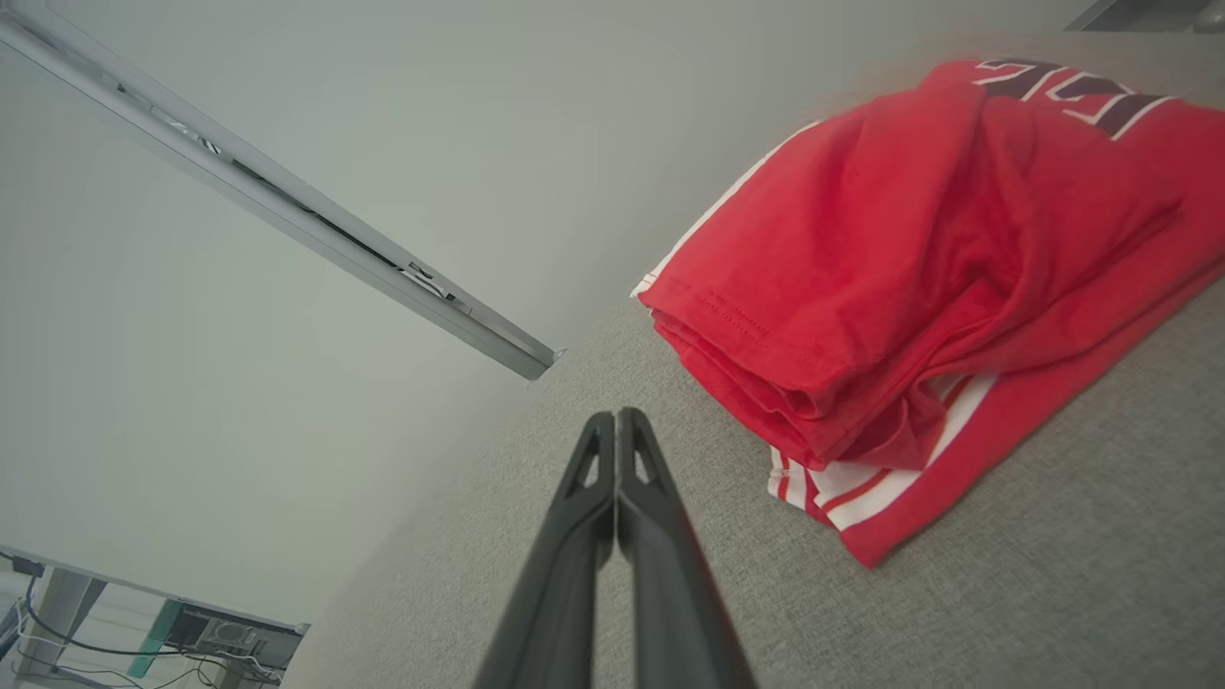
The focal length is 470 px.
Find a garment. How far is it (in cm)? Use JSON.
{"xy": [919, 250], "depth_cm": 14.8}
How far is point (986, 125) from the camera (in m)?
0.160
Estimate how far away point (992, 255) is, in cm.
15.0
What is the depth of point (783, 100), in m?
0.610
